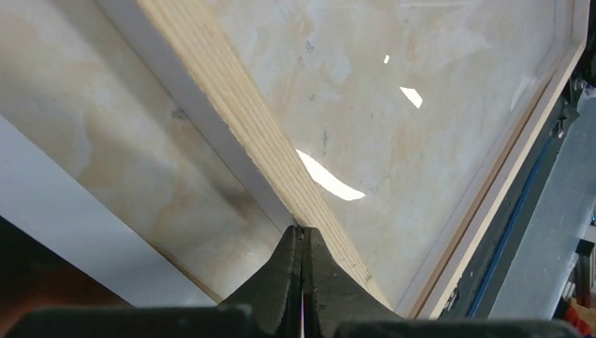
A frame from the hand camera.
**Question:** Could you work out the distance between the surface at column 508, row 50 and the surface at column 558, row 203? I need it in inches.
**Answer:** 13

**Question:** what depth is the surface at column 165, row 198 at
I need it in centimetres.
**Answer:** 13

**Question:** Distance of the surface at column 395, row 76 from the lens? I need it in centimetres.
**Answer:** 20

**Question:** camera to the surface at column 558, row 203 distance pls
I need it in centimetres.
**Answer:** 53

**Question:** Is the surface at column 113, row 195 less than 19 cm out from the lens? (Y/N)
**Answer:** Y.

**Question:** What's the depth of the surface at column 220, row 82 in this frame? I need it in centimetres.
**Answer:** 11

